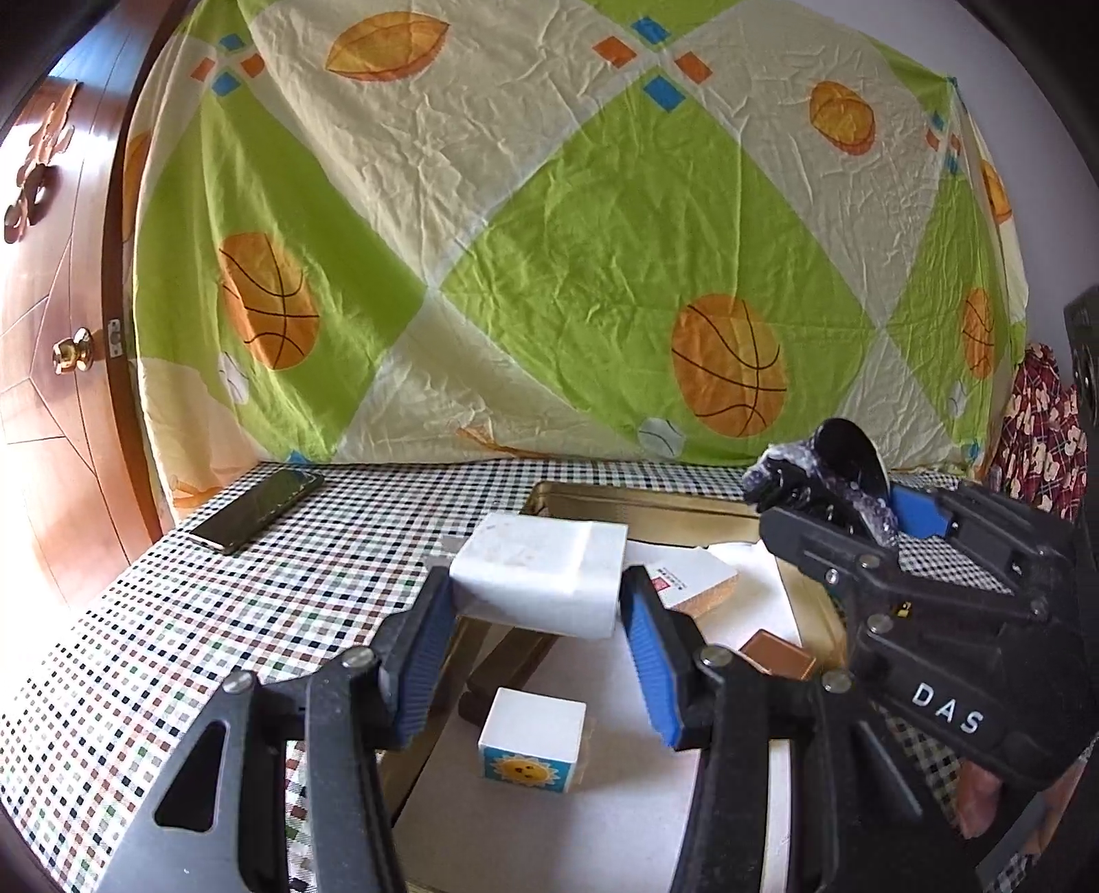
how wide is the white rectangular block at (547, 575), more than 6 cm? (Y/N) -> N
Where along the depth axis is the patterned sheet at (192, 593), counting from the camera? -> 23.6 cm
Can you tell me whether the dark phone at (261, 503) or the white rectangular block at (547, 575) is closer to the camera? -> The white rectangular block
